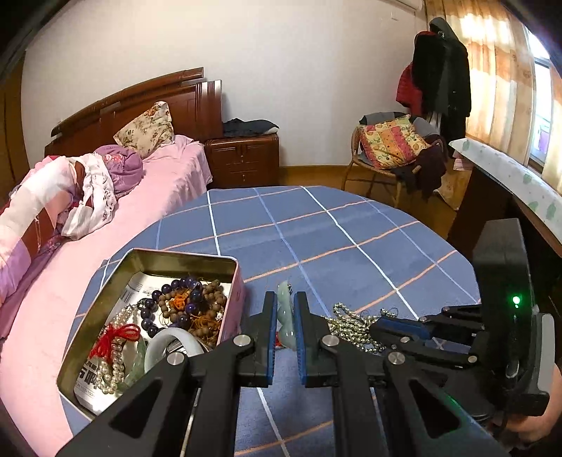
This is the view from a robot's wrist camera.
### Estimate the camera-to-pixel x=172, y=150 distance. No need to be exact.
47 inches

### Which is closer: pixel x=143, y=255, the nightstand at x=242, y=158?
pixel x=143, y=255

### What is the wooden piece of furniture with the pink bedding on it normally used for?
It is normally used for sleeping on.

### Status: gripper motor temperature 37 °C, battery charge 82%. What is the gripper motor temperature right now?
The gripper motor temperature is 37 °C.

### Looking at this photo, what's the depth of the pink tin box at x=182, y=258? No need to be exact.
9 inches

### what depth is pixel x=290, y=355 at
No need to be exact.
7 inches

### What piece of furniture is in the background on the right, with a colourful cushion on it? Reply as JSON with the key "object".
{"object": "chair"}

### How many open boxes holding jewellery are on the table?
Just one

